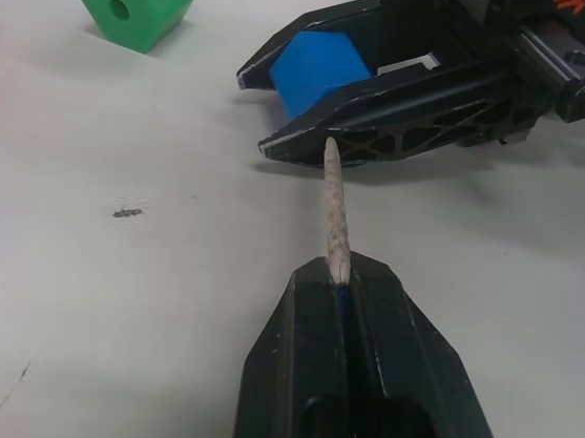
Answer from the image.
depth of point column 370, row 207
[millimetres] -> 137
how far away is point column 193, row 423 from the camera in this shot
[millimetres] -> 92
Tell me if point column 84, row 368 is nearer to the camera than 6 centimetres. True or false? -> False.
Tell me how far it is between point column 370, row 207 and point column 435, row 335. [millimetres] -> 74
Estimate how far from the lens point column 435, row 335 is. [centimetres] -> 6.6
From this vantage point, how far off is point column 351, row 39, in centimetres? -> 14.1
